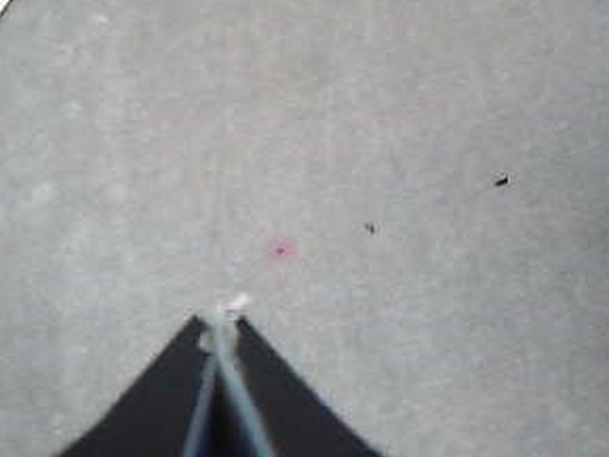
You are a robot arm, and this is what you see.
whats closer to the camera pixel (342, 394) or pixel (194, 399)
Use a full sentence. Of the two, pixel (342, 394) and pixel (194, 399), the one nearest the camera is pixel (194, 399).
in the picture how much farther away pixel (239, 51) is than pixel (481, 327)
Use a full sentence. Seen from the camera, pixel (239, 51) lies further off than pixel (481, 327) by about 9.3 centimetres.
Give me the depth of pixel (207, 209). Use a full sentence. In this image, the depth of pixel (207, 209) is roughly 39.8 centimetres.
